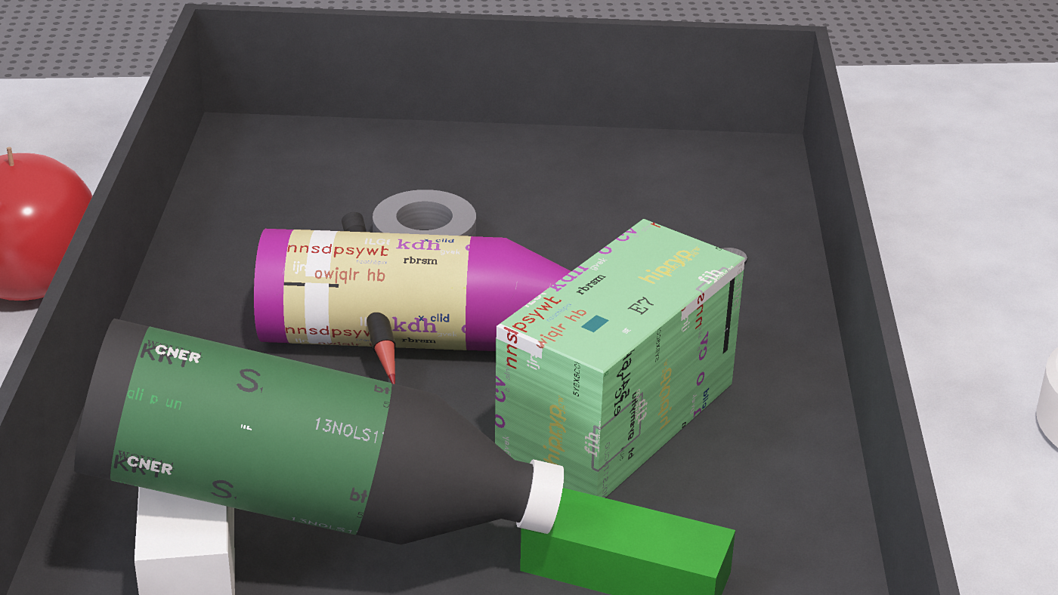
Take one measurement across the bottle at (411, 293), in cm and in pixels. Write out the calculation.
Actual size ≈ 5.8 cm
Edges: (409, 348), (414, 234)
Size in the image = sqrt((414 - 409)^2 + (348 - 234)^2) = 114 px
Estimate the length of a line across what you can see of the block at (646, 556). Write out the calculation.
Actual size ≈ 8.0 cm
Edges: (549, 532), (728, 576)
Size in the image = sqrt((728 - 549)^2 + (576 - 532)^2) = 184 px
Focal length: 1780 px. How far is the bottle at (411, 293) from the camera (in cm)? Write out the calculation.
Distance = focal length * actual size / size in the image = 1780 * 5.8 / 114 = 90.6 cm
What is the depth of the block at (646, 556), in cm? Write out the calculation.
Distance = focal length * actual size / size in the image = 1780 * 8.0 / 184 = 77.4 cm
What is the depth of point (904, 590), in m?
0.750
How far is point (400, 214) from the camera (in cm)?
101.8
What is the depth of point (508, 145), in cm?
112.0
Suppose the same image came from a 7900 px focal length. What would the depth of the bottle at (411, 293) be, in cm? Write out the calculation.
Distance = focal length * actual size / size in the image = 7900 * 5.8 / 114 = 401.9 cm
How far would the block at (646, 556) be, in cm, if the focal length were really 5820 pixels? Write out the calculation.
Distance = focal length * actual size / size in the image = 5820 * 8.0 / 184 = 253.0 cm
